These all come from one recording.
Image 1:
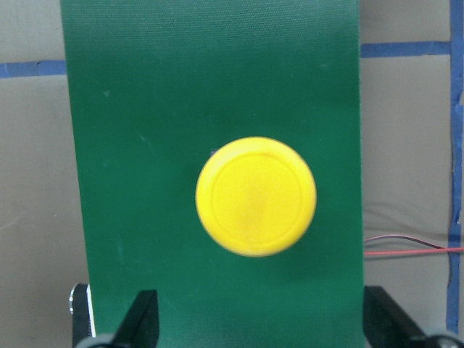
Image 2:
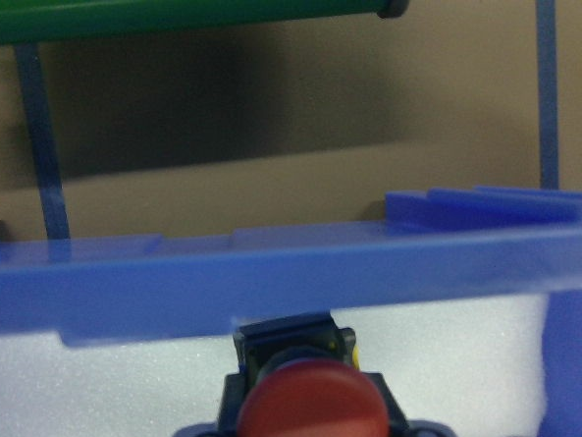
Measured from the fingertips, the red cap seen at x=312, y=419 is 4.5 cm away.
